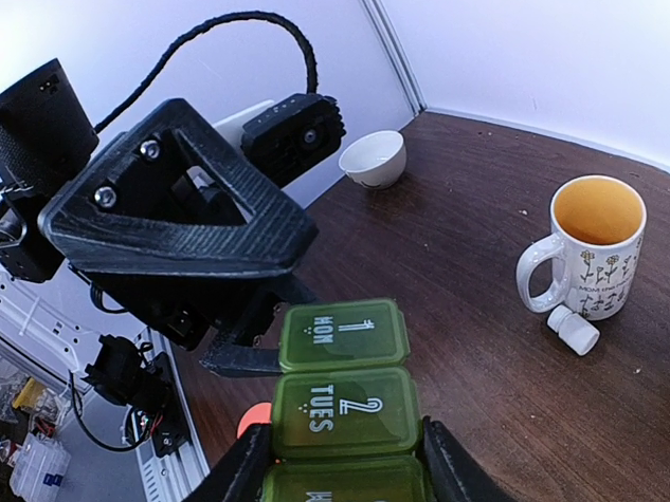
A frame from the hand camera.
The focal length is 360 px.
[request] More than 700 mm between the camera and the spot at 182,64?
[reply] no
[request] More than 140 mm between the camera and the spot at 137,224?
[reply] no
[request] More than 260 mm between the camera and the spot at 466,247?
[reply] yes
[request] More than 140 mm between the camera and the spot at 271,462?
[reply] no
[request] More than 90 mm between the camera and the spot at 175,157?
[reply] yes
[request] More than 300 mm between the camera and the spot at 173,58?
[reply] yes
